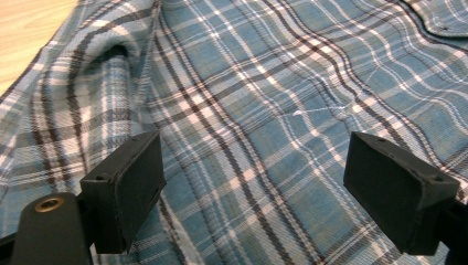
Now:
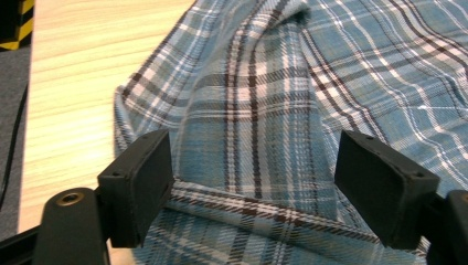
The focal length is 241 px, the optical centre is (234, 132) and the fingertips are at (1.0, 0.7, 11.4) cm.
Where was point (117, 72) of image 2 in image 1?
out of view
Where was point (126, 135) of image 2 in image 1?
out of view
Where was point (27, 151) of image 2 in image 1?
out of view
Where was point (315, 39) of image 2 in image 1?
[190, 56]
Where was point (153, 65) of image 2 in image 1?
out of view
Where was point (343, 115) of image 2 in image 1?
[215, 137]
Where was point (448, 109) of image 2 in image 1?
[322, 111]
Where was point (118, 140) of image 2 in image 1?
out of view
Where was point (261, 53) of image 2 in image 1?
[84, 96]
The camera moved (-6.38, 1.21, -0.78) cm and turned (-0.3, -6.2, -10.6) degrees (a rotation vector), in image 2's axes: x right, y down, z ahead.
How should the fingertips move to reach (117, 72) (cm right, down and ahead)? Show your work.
Same point in image 1: out of view, so can't triangulate
Depth by eye ≈ 16.3 cm
Right of the camera = (x - centre x) × depth / focal length = (117 - 234) × 16.3 / 241 = -7.9 cm
Down from the camera = (y - centre y) × depth / focal length = (72 - 132) × 16.3 / 241 = -4.1 cm
Offset = (right, down, depth) - fingertips = (-7.9, -4.1, 16.3) - (1.0, 0.7, 11.4) = (-8.9, -4.8, 4.9) cm
Between the fingers? no
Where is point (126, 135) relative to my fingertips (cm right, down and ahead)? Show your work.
Same point in image 1: out of view, so can't triangulate
Depth by eye ≈ 11.5 cm
Right of the camera = (x - centre x) × depth / focal length = (126 - 234) × 11.5 / 241 = -5.2 cm
Down from the camera = (y - centre y) × depth / focal length = (135 - 132) × 11.5 / 241 = 0.1 cm
Offset = (right, down, depth) - fingertips = (-5.2, 0.1, 11.5) - (1.0, 0.7, 11.4) = (-6.2, -0.6, 0.1) cm
Between the fingers? no
